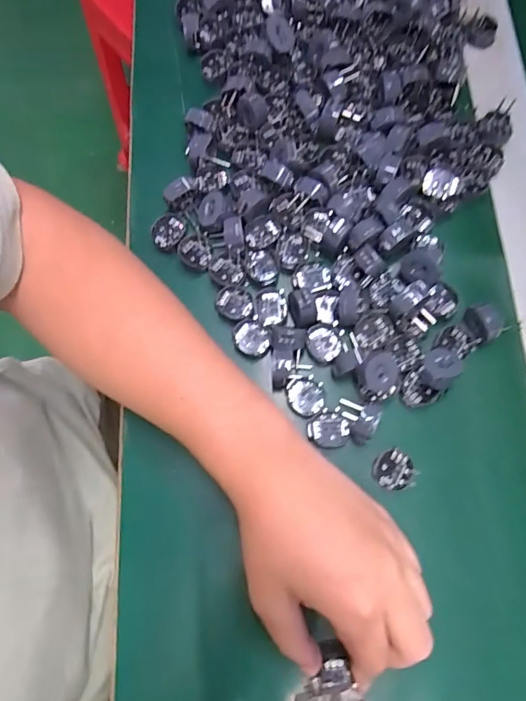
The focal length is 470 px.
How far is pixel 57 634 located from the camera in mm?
342

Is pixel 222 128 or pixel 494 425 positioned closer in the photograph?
pixel 494 425

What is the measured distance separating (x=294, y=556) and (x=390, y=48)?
1.354 feet

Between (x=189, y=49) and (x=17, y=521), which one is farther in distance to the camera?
(x=189, y=49)

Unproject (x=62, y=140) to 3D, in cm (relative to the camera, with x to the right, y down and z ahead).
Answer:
(-51.6, -54.1, 121.1)

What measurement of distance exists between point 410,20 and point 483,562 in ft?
1.426

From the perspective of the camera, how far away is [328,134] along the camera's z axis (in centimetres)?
38.9

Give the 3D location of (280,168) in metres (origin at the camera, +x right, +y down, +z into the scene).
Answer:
(0.014, -0.142, 0.366)

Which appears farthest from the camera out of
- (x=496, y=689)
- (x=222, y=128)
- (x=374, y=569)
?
(x=222, y=128)

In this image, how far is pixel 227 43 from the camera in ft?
1.376

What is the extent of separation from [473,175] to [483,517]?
0.853ft

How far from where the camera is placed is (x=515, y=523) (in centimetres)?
32.0

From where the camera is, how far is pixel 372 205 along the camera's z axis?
1.172 feet

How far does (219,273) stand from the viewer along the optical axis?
0.362m

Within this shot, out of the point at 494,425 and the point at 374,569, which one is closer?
the point at 374,569

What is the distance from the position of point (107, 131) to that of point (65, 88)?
0.157 meters

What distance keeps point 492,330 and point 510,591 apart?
175 mm

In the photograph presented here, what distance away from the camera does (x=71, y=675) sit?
35.4 centimetres

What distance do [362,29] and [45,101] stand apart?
104.0 cm

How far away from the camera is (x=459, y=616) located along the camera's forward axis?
0.316m

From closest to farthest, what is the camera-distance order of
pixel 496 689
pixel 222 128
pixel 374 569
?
pixel 374 569 → pixel 496 689 → pixel 222 128

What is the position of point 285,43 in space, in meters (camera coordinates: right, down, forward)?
(0.020, -0.265, 0.406)

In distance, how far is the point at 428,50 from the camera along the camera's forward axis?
405mm
